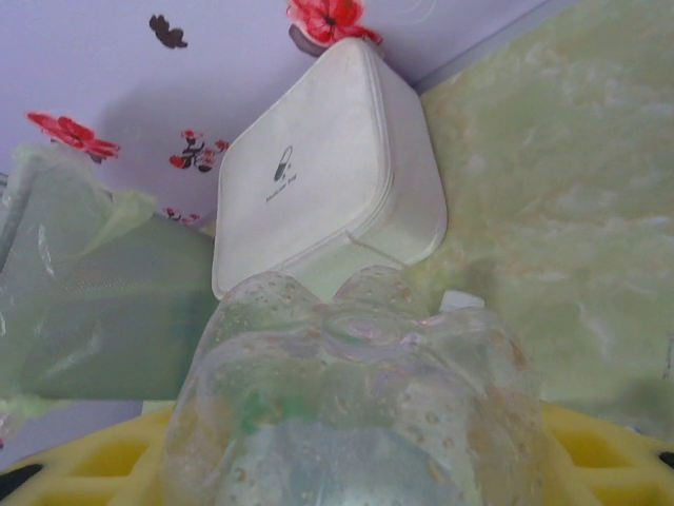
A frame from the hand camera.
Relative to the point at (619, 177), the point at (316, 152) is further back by 108 mm.
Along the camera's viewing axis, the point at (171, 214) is 787 mm out.
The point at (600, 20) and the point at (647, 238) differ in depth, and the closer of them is the point at (647, 238).
